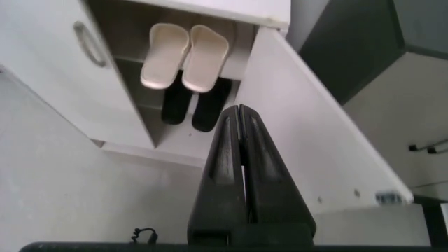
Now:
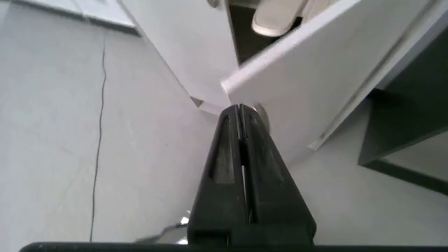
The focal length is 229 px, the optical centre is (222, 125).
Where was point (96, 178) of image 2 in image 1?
out of view
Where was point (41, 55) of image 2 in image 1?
out of view
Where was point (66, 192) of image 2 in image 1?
out of view
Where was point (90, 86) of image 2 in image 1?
out of view
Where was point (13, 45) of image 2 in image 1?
out of view
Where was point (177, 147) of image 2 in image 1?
[83, 191]
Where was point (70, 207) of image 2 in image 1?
out of view
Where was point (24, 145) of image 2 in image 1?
out of view
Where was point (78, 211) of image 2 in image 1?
out of view
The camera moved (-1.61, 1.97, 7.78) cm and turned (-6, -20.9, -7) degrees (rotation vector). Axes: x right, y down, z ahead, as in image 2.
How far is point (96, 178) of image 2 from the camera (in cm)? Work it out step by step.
Same point in image 1: out of view, so can't triangulate
Depth by eye ≈ 115.0 cm
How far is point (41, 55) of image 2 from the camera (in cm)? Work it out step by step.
Same point in image 1: out of view, so can't triangulate
Depth by eye ≈ 143.4 cm
